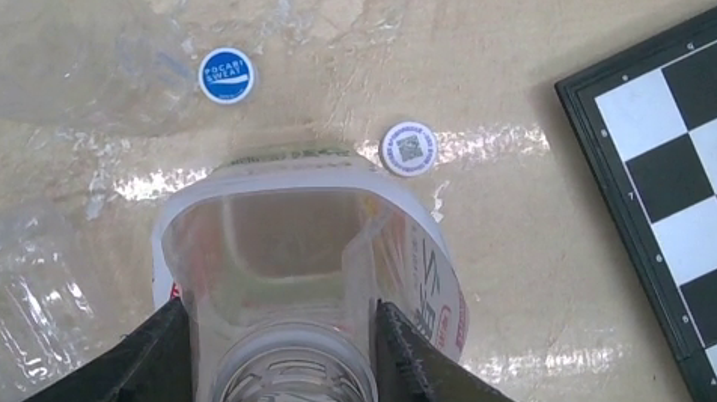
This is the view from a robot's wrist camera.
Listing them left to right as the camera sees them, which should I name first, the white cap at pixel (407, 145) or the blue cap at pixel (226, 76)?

the blue cap

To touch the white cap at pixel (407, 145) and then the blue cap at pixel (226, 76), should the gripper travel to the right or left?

left

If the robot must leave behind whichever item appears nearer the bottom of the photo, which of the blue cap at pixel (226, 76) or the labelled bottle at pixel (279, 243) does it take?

the blue cap

